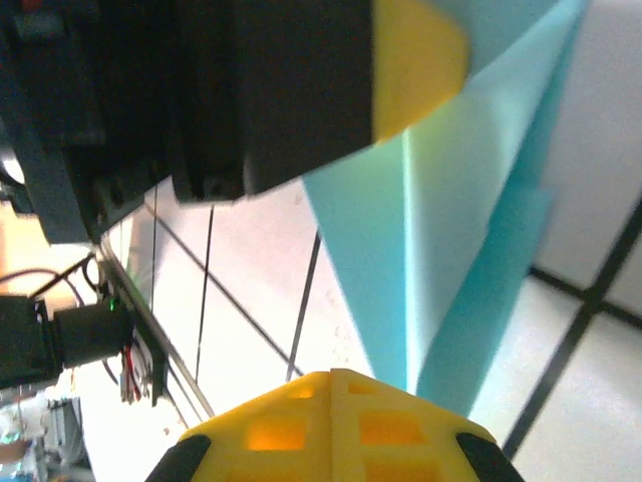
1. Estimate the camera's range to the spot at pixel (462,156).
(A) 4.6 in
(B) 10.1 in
A
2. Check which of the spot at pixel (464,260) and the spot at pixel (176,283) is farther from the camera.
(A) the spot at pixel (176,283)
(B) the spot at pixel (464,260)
A
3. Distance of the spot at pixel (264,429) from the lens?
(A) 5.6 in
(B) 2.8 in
B
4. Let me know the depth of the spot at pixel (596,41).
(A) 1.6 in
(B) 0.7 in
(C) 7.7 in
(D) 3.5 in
D
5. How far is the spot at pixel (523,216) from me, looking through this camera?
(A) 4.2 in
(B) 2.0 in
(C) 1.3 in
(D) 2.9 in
A
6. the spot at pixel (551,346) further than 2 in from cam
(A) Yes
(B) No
A
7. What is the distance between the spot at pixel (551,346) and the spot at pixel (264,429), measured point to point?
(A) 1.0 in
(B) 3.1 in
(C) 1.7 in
B
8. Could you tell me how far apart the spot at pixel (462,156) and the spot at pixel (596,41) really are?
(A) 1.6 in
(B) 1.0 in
A
